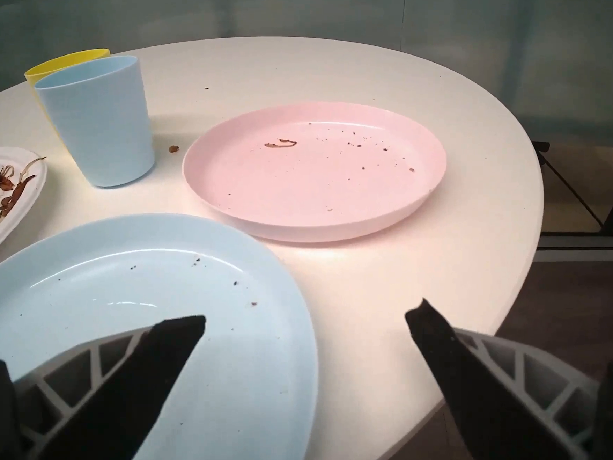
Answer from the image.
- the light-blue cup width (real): 6.4 cm
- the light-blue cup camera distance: 20.3 cm
